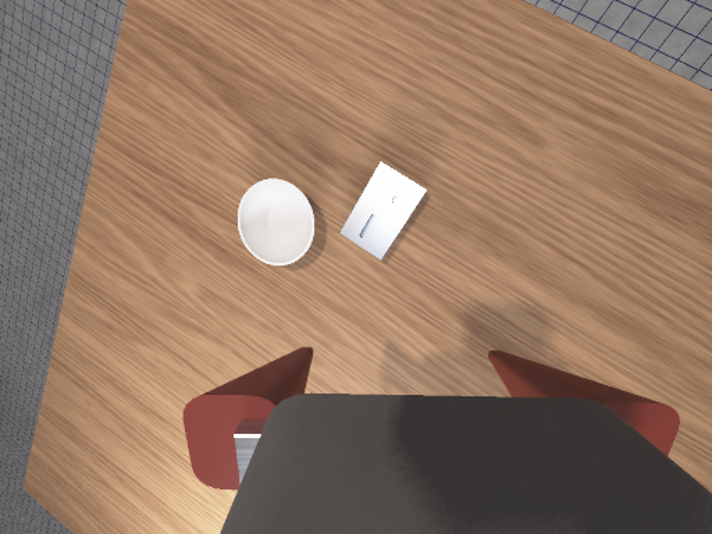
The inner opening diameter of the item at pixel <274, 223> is 8cm.
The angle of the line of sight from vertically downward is 18 deg.
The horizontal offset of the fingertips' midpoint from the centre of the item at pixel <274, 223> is 15cm.
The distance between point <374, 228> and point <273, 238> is 12cm.
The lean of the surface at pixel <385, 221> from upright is 90 deg.
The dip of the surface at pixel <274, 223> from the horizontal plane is 2 deg.
